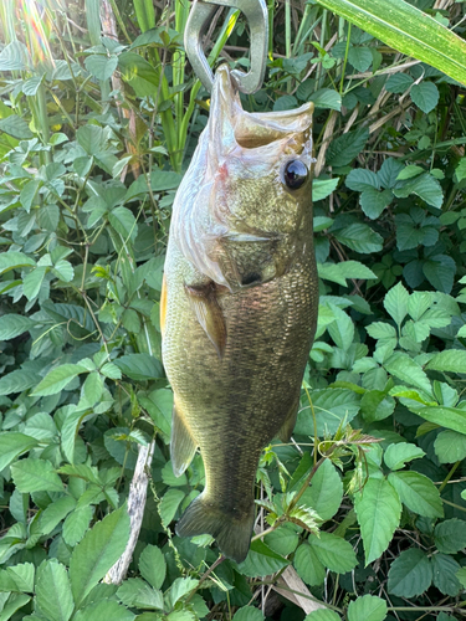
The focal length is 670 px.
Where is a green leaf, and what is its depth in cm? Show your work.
Pixel: (98, 553)
Endpoints: (73, 598), (126, 506)
Size in pixels = sqrt((126 - 73)^2 + (598 - 506)^2) = 106 px
Physical size ≈ 7.5 cm
Depth = focal length * physical size / size in pixels = 670 * 7.5 / 106 = 47.4 cm
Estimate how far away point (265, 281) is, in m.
0.474
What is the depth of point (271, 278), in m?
0.474
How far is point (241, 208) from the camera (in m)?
0.485
